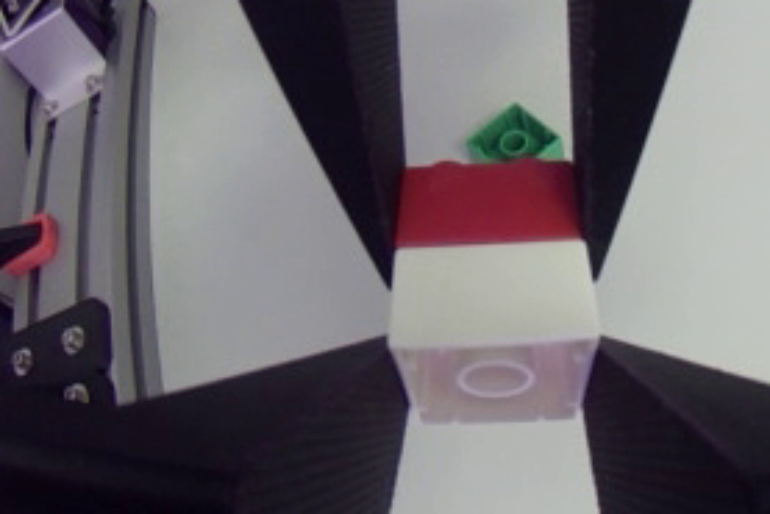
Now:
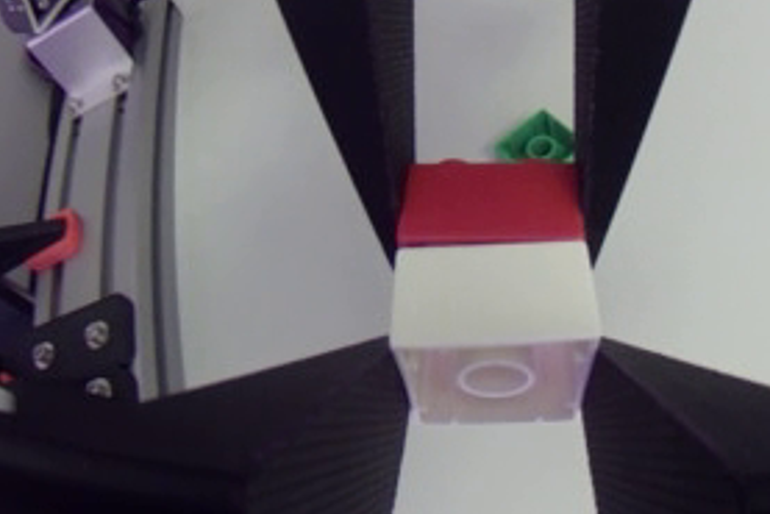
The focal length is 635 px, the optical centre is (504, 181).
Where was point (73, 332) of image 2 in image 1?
[50, 337]
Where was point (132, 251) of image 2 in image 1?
[107, 256]
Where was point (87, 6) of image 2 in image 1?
[59, 8]
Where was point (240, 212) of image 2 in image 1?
[216, 214]
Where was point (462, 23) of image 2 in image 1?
[439, 17]
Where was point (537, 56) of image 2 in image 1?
[518, 51]
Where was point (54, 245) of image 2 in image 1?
[30, 250]
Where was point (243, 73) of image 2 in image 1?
[218, 71]
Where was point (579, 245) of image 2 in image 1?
moved
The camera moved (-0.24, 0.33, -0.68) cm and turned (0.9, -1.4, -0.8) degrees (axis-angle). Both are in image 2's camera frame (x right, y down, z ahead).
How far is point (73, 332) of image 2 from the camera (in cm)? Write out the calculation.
In image 1: (50, 337)
Lens distortion: too large to triangulate
Depth by eye ~ 24.8 cm
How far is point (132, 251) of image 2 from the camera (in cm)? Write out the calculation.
In image 1: (107, 256)
Lens distortion: too large to triangulate
Depth by eye ~ 28.0 cm
